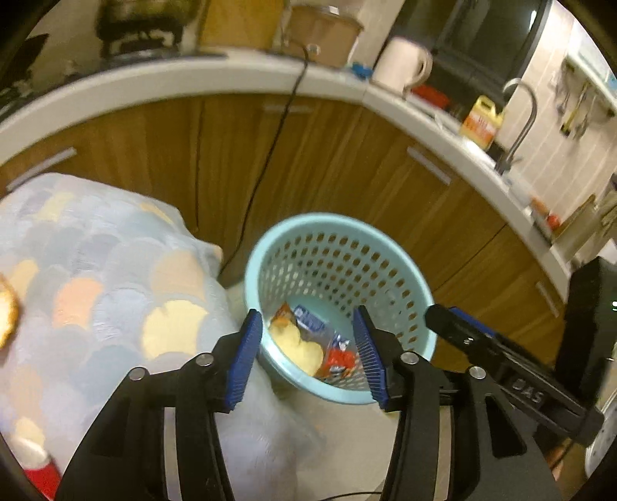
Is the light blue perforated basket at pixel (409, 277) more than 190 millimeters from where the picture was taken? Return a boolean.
true

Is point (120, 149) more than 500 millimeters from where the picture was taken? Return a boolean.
false

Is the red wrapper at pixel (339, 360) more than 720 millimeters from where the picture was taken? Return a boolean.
false

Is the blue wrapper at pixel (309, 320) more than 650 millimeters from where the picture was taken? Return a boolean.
false

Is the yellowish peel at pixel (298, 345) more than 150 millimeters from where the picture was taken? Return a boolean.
true

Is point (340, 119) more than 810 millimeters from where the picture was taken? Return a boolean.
false

